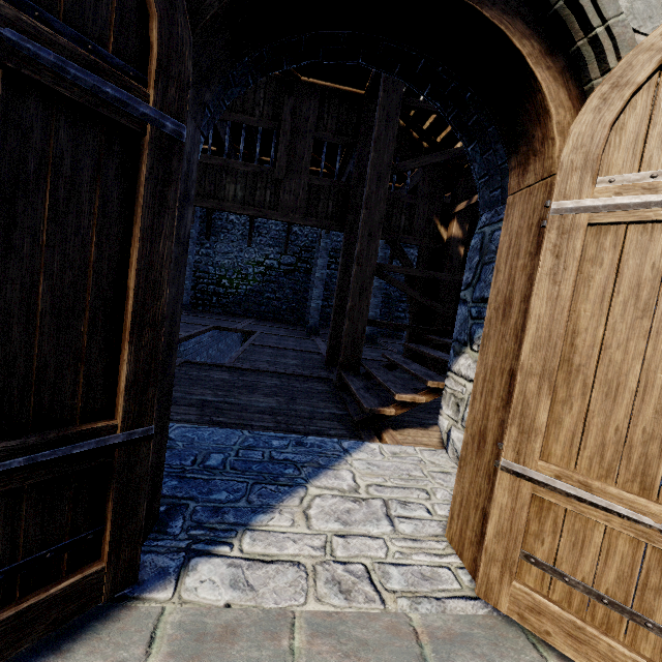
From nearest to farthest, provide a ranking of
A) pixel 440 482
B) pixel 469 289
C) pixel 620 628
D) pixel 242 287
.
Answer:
1. pixel 620 628
2. pixel 440 482
3. pixel 469 289
4. pixel 242 287

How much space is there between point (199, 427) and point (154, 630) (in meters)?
2.00

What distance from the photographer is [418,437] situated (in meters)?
3.90

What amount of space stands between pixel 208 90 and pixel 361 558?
2527 millimetres

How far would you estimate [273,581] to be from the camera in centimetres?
159

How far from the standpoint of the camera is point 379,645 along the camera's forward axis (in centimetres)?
135

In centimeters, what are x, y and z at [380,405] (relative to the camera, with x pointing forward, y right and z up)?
(375, 56, -85)

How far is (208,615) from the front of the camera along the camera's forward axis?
4.49 ft

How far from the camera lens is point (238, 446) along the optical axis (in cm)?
291

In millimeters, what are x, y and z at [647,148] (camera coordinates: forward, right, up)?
(1249, 1192, 689)

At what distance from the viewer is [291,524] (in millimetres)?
2004

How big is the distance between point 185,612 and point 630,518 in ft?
5.80

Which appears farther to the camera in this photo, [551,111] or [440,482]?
[440,482]

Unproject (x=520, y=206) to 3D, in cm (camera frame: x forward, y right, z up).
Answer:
(175, 100, 66)

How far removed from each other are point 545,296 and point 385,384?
2.82 metres

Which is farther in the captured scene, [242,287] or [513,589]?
[242,287]

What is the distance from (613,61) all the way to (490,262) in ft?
5.95

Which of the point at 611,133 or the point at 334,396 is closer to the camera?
the point at 611,133

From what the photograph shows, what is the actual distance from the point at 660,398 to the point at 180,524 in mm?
2312

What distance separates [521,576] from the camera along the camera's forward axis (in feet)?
4.82

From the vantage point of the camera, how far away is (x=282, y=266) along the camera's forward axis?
18.8 metres

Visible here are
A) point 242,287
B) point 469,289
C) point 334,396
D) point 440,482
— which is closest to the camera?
point 440,482

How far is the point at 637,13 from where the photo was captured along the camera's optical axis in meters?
1.43
